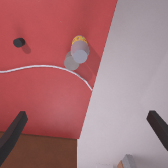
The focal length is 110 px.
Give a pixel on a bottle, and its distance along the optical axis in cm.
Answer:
[79,53], 23.9 cm

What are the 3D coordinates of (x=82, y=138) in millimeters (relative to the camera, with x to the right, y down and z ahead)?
(-29, 980, 2104)

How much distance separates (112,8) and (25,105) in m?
0.49

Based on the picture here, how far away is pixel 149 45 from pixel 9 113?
57.03 inches

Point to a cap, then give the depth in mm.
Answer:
(19,42), 336 mm

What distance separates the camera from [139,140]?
219.6cm

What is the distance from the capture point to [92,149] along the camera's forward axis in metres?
2.29

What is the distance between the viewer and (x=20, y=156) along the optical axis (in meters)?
0.62

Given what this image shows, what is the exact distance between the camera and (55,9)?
321mm

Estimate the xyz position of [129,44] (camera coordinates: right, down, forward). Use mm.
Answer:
(503, -443, 1283)

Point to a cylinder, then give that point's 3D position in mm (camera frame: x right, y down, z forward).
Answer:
(70,62), at (-40, -64, 342)

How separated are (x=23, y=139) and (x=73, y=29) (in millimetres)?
706

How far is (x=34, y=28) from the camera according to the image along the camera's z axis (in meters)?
0.34

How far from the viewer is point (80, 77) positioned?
17.05 inches

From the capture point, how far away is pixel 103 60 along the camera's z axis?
1.36m

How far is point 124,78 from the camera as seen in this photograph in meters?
1.50

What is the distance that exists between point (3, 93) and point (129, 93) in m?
1.52
